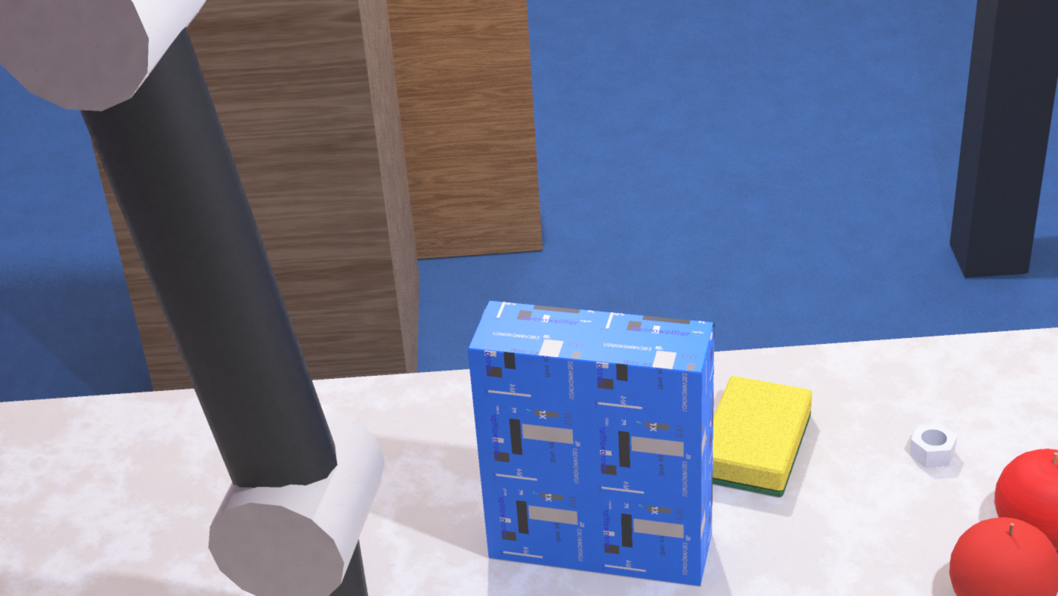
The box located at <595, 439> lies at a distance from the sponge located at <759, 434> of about 0.21m.
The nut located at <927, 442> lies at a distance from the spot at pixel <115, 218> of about 1.16m.
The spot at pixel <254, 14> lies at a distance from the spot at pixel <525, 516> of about 0.92m.
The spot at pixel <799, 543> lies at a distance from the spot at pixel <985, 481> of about 0.17m.
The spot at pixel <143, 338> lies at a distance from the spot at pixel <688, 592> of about 1.18m.
